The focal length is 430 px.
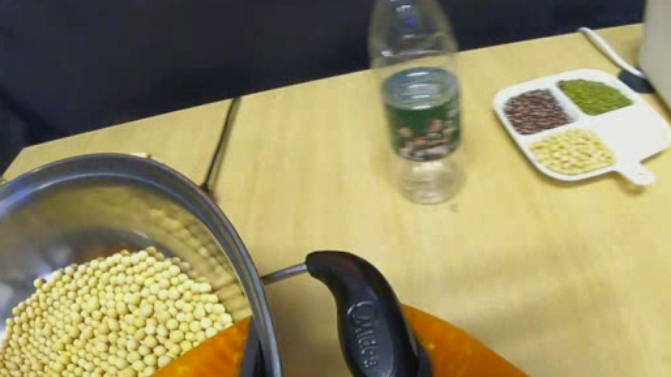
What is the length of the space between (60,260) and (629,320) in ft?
1.246

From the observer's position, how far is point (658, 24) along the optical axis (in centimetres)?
30.6

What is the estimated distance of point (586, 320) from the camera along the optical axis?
234mm

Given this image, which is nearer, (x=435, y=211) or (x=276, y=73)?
(x=435, y=211)

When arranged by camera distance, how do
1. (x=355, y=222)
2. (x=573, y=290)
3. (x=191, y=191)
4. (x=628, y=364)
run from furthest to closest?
1. (x=355, y=222)
2. (x=573, y=290)
3. (x=628, y=364)
4. (x=191, y=191)

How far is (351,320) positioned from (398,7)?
209mm

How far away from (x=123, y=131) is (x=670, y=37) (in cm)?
73.0

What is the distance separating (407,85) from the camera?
265 millimetres

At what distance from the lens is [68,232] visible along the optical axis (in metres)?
0.229

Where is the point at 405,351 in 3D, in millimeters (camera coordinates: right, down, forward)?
(19, 52, 108)

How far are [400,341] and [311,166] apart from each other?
12.91 inches

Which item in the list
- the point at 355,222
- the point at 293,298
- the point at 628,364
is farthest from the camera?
the point at 355,222

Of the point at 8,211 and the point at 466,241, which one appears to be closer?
the point at 8,211

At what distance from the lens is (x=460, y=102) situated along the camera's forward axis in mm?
286

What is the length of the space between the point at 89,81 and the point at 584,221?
0.728 m

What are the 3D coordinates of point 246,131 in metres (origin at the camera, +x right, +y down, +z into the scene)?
(-0.110, -0.079, 0.503)

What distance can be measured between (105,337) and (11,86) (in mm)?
697

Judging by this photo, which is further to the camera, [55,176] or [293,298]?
[293,298]

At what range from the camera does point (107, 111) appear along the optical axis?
2.148ft

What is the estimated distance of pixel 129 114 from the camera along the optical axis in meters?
0.664

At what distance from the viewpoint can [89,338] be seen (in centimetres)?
19.2

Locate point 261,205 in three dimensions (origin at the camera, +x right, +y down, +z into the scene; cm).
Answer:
(-7.1, 2.0, 40.4)

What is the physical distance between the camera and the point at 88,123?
67.6 centimetres
